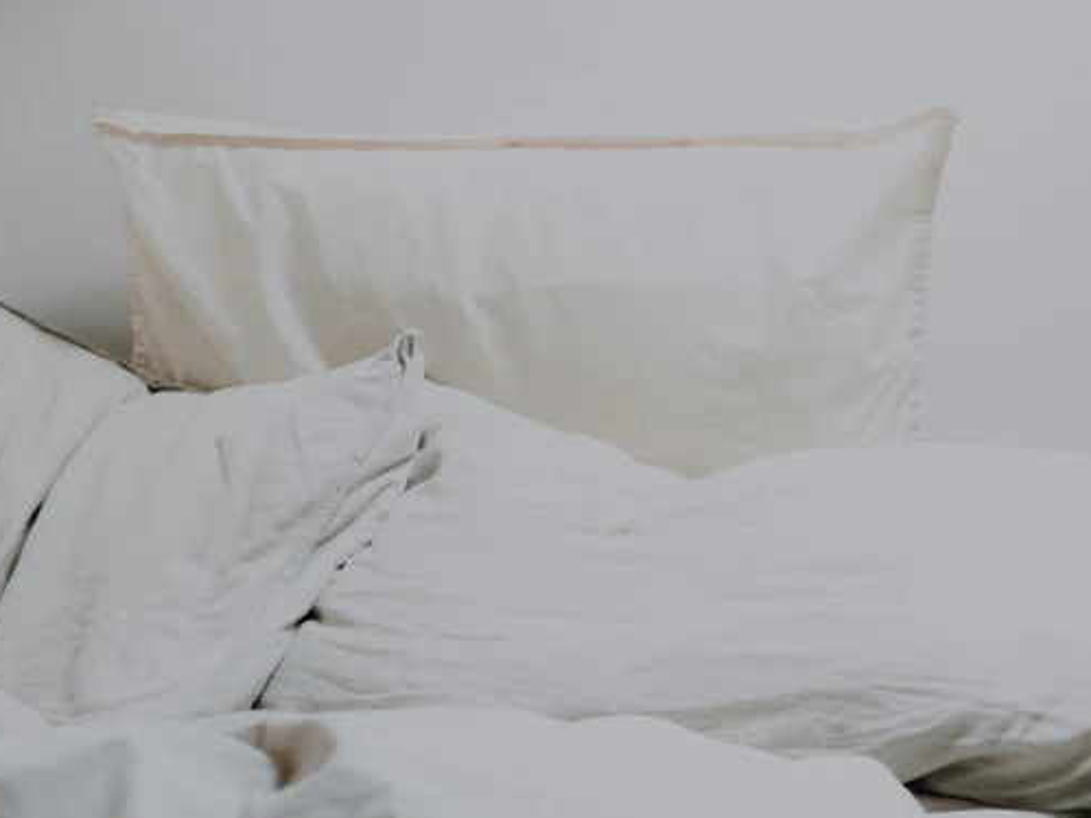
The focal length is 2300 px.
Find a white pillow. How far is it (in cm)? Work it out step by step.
Pixel: (549, 276)
Edge pixels: (130, 237), (923, 302)
Size in pixels = √((923 − 130)² + (302 − 237)²) = 796 px
Real size ≈ 63.7 cm
Depth = focal length × real size / size in pixels = 2300 × 63.7 / 796 = 184.1 cm
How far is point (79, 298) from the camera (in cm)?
217.6
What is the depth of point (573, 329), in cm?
182.8
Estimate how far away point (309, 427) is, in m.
1.710
